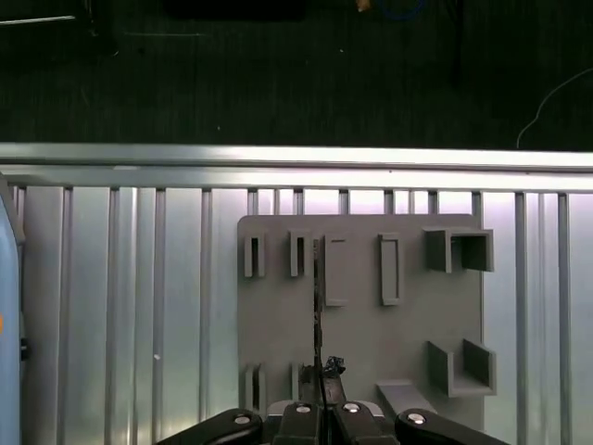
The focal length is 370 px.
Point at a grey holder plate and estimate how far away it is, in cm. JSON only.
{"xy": [402, 315], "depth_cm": 31.3}
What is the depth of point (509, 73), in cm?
118.2
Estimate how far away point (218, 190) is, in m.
0.317
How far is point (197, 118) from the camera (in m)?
1.126
